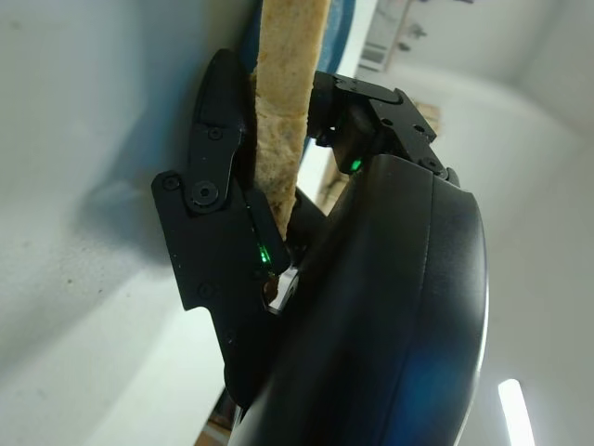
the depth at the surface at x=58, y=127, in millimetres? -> 68
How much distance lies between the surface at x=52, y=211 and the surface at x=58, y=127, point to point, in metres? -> 0.023
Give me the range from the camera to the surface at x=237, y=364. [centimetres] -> 7.4
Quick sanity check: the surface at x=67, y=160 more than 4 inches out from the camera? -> No.
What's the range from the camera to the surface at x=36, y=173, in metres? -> 0.067
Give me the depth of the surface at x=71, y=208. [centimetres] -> 8.0
